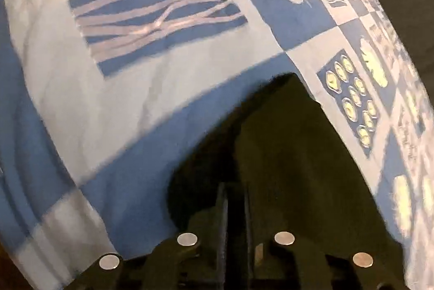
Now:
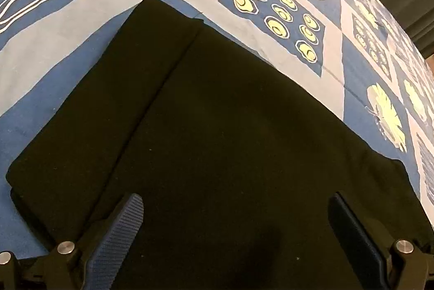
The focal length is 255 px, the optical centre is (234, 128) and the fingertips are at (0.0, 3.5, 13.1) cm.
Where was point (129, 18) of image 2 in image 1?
[275, 83]
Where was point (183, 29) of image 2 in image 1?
[308, 110]
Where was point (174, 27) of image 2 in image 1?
[303, 106]
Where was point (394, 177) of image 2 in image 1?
[394, 256]
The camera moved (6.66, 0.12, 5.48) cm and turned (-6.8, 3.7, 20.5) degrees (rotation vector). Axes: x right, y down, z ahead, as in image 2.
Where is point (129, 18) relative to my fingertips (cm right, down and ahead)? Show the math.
Same point in image 1: (275, 83)
Lens distortion: too large to triangulate
Estimated depth ≈ 15.6 cm
Right of the camera ≈ -7.3 cm
Down from the camera ≈ -7.7 cm
From the fingertips = (right, down, depth) − fingertips = (-7.3, -7.7, 15.6) − (0.0, 3.5, 13.1) = (-7.3, -11.2, 2.5) cm
Would the fingertips close on that exact spot? no
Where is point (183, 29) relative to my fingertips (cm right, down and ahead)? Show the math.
Same point in image 1: (308, 110)
Lens distortion: too large to triangulate
Estimated depth ≈ 16.7 cm
Right of the camera ≈ -3.6 cm
Down from the camera ≈ -6.9 cm
From the fingertips = (right, down, depth) − fingertips = (-3.6, -6.9, 16.7) − (0.0, 3.5, 13.1) = (-3.6, -10.4, 3.6) cm
Would the fingertips close on that exact spot? no
